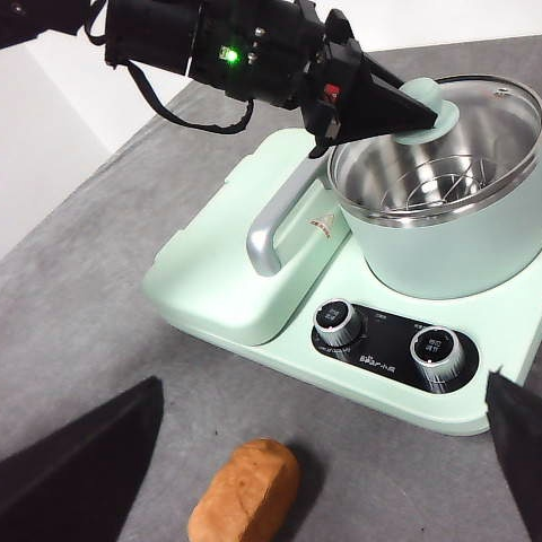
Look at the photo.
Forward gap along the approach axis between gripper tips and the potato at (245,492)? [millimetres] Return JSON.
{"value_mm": 167}
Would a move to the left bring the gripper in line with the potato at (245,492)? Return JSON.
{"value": true}
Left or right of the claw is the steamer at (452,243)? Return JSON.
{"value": "right"}
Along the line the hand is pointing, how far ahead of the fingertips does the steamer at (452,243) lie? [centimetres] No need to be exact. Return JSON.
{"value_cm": 22}
